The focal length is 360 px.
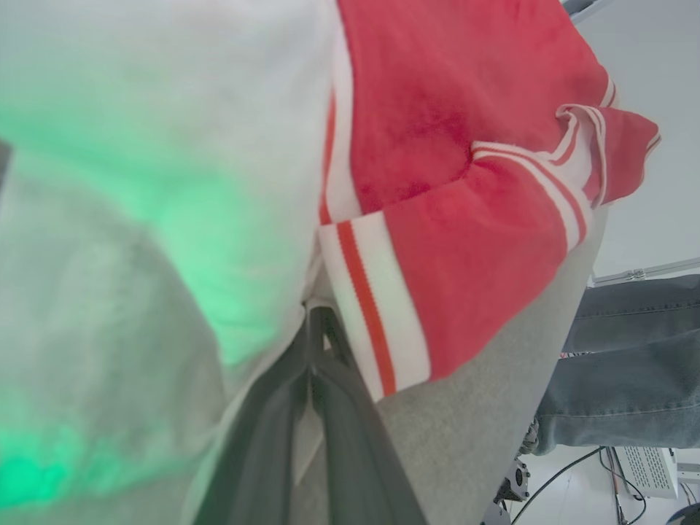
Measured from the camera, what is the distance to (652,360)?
55.9 centimetres

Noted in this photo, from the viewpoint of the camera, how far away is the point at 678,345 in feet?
1.816

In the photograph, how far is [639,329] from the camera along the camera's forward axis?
0.672 m

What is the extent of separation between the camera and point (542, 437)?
59.2cm

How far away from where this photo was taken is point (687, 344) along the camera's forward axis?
1.794 ft

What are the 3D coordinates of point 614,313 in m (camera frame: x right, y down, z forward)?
(0.502, 0.097, 0.714)

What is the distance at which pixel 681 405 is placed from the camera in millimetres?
509

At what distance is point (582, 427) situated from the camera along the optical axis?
0.563m

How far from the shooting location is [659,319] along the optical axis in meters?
0.659

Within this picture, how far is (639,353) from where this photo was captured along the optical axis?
583mm

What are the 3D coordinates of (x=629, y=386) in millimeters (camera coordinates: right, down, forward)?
(415, 184, 550)
